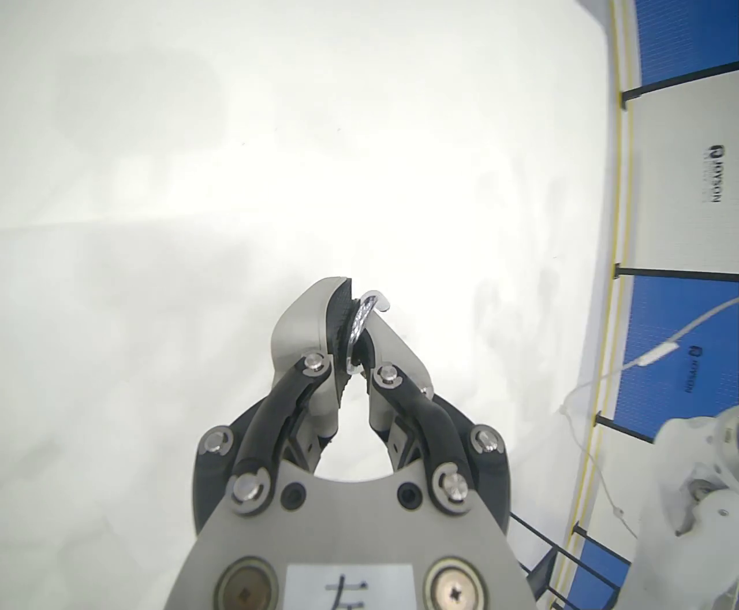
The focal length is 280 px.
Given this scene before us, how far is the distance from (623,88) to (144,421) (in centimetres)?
330.6

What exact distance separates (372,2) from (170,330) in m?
0.234

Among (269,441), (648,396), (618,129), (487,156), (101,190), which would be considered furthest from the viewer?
(648,396)

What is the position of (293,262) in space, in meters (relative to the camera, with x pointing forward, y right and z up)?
(0.169, -0.040, 0.026)

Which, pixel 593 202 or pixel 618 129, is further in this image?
pixel 618 129

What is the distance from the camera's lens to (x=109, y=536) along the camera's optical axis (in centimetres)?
14.2

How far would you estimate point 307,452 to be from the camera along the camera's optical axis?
0.087 m

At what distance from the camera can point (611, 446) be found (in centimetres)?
244.4

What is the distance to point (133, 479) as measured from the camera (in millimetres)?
144

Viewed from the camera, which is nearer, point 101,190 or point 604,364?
point 101,190

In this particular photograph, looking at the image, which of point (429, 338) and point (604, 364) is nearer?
point (429, 338)

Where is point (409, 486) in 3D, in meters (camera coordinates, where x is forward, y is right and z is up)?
(0.064, 0.012, -0.043)

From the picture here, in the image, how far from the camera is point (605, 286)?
2.290 m

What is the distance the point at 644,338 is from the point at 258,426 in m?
3.176

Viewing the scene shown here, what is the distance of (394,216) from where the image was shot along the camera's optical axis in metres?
0.203

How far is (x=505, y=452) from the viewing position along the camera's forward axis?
0.073 meters

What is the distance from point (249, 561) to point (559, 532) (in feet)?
13.370

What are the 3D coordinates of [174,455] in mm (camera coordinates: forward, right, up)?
(153, -107, -87)

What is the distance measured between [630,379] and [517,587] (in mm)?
3251

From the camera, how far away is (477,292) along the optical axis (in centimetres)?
27.2

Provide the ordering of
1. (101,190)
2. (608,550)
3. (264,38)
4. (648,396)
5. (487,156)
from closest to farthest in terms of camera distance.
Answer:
(101,190) → (264,38) → (487,156) → (648,396) → (608,550)

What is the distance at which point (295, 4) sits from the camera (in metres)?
0.142

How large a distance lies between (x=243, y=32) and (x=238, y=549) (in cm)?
20.8
